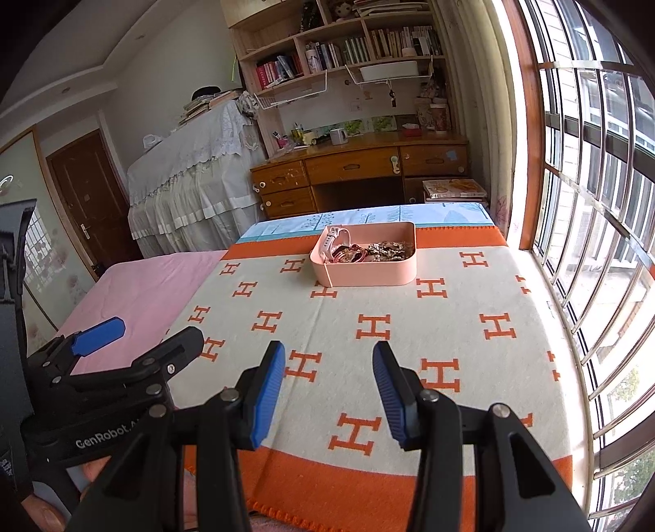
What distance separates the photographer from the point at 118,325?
160mm

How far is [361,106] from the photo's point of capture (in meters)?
1.350

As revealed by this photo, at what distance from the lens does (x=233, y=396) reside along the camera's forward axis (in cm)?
7.3

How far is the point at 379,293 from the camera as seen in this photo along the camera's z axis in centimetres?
38.2

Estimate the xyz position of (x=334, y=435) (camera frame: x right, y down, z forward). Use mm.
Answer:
(7, 163, 231)

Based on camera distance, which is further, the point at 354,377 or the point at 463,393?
the point at 354,377

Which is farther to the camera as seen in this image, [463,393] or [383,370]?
[463,393]

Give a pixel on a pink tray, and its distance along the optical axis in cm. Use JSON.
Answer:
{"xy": [368, 275], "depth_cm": 38.6}

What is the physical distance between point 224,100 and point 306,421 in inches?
69.46

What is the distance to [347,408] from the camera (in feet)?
0.831

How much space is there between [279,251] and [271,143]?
1.267m

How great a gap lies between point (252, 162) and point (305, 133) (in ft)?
1.352

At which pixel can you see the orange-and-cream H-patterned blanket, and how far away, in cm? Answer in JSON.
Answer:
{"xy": [368, 327], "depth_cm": 33.7}

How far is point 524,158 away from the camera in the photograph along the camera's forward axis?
1.695 feet

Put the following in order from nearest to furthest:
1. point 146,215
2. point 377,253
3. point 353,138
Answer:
point 377,253 → point 353,138 → point 146,215

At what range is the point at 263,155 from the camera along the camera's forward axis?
1.489 metres

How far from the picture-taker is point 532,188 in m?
0.678

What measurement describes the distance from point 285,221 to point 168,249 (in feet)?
5.296

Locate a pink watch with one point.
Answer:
(335, 237)

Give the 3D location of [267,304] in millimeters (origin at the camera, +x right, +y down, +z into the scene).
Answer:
(-106, 39, 429)
